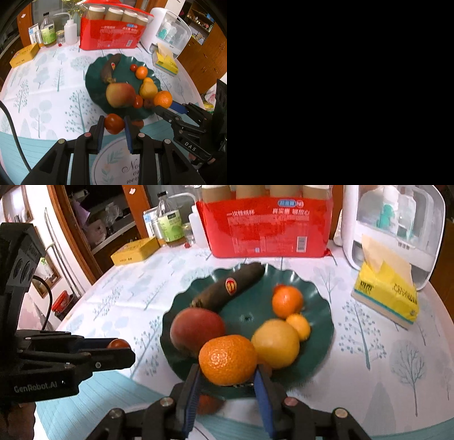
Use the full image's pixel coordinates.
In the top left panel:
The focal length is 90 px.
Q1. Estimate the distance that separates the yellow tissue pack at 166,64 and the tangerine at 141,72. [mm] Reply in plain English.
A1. Between the yellow tissue pack at 166,64 and the tangerine at 141,72, the distance is 180 mm.

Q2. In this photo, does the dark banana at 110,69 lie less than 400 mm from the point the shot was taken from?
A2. yes

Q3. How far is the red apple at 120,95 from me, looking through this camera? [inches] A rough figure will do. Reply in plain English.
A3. Along the camera's viewing axis, the red apple at 120,95 is 7 in out.

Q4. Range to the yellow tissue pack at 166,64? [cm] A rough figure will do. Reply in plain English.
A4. The range from the camera to the yellow tissue pack at 166,64 is 32 cm.

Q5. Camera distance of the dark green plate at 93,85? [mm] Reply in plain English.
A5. Relative to the camera, the dark green plate at 93,85 sits at a depth of 223 mm.

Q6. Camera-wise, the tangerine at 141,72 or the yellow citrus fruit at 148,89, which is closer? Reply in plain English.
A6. Comparing the tangerine at 141,72 with the yellow citrus fruit at 148,89, the nearer to the camera is the yellow citrus fruit.

